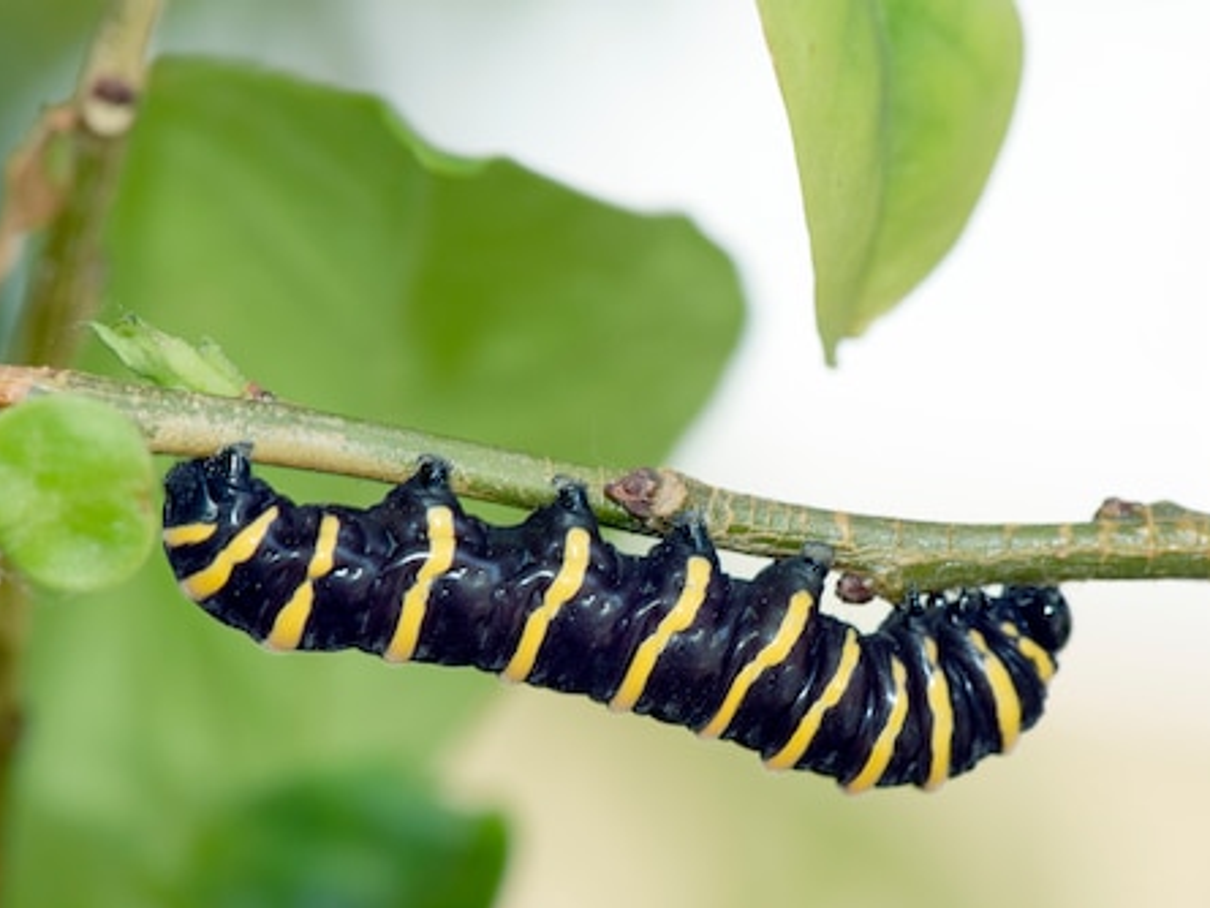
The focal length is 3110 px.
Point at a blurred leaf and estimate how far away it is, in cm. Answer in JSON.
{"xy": [411, 273], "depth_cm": 17.1}
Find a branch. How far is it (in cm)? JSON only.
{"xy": [776, 523], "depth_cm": 13.6}
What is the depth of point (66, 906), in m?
0.179
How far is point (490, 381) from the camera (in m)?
0.175
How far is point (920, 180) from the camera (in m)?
0.142
